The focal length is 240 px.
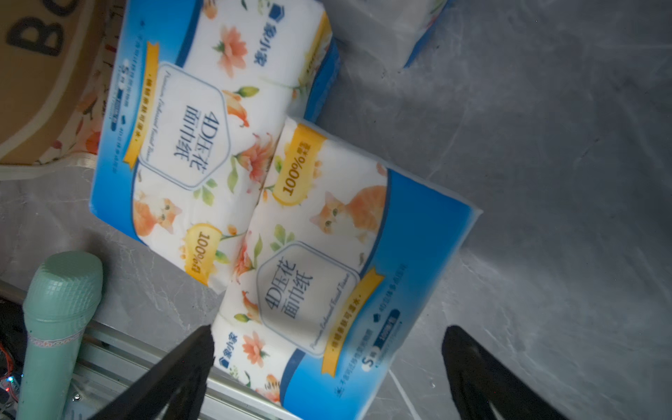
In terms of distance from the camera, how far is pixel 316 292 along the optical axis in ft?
0.344

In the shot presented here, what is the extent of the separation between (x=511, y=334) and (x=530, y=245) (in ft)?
0.194

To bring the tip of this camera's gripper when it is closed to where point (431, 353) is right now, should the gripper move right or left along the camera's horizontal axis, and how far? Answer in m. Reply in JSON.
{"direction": "right", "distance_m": 0.074}

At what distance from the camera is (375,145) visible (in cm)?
15.9

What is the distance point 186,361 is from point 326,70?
13.2 cm

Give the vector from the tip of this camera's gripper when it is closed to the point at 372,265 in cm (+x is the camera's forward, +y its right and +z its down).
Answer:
(0.3, 1.7, -2.7)

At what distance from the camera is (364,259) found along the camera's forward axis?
3.88 inches

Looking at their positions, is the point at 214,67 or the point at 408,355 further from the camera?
the point at 408,355

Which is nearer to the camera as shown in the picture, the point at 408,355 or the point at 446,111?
the point at 446,111

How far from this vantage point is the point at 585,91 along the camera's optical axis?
0.133 m

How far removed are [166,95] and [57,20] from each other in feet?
0.198

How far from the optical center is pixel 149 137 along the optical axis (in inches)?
4.28

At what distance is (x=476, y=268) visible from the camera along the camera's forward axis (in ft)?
0.519

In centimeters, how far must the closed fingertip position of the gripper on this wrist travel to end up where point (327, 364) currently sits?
2.3

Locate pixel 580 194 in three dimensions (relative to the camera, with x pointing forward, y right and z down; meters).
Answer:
(0.141, 0.151, -0.006)

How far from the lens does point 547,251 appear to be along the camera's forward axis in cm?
14.8

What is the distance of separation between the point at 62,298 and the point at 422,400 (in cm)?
29.0

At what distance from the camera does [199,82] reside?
10.0 centimetres

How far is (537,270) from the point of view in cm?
15.1

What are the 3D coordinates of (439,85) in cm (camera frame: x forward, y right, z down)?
(14.7, 6.9, -7.0)

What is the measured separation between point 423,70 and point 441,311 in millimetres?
152

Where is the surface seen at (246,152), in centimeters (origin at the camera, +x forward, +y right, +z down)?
(10.3, -3.6, -2.2)

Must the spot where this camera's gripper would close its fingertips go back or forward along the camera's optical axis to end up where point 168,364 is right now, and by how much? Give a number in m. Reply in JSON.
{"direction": "back", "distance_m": 0.021}

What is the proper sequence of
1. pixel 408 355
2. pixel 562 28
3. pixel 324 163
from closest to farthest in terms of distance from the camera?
1. pixel 324 163
2. pixel 562 28
3. pixel 408 355

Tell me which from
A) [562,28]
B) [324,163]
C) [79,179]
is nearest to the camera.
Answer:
[324,163]

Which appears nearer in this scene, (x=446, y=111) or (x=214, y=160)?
(x=214, y=160)

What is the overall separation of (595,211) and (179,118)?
0.232m
